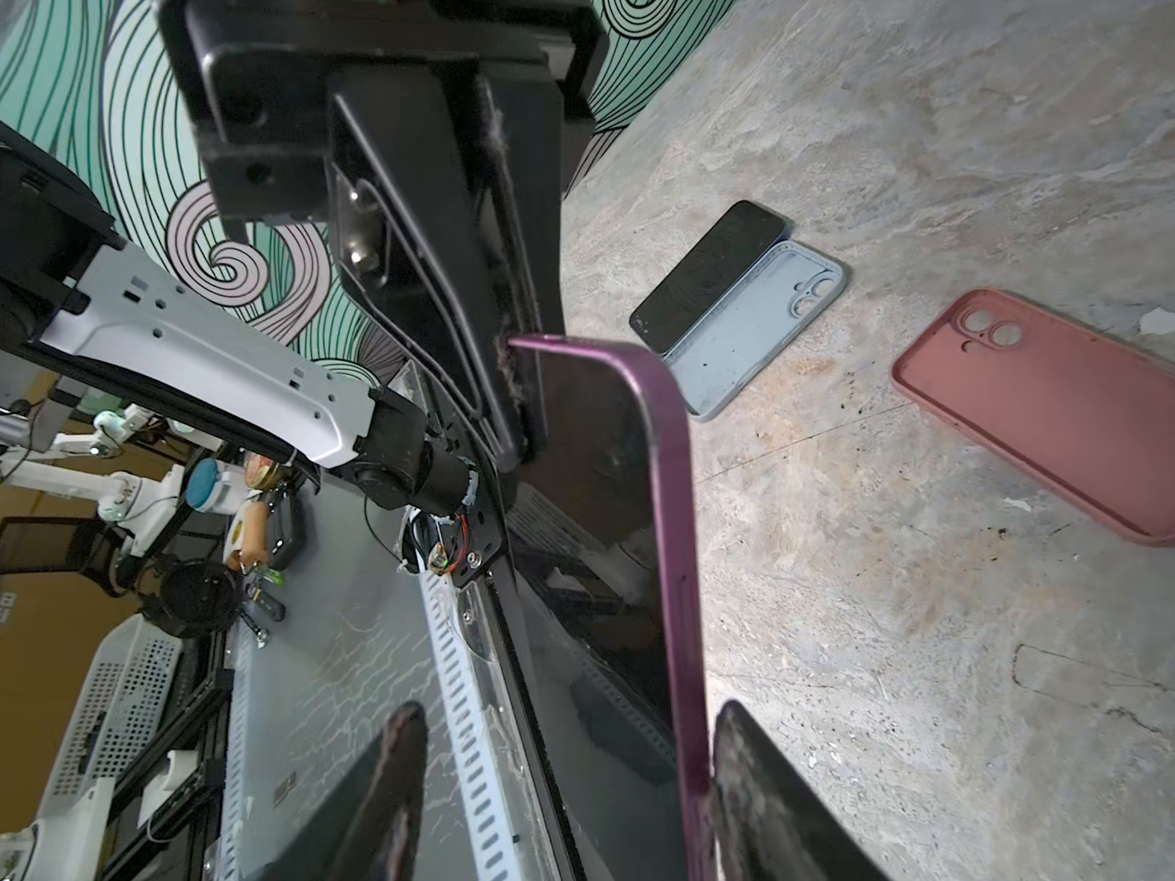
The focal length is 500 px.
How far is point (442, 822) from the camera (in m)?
0.402
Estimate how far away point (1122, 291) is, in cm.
27.5
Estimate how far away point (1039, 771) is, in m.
0.225
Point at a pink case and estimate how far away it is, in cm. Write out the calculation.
Pixel: (1069, 412)
Endpoints: (1048, 488), (1113, 337)
Size in the image = √((1113 − 1048)² + (488 − 337)²) = 164 px
Real size ≈ 8.5 cm
Depth = focal length × real size / size in the image = 500 × 8.5 / 164 = 25.9 cm
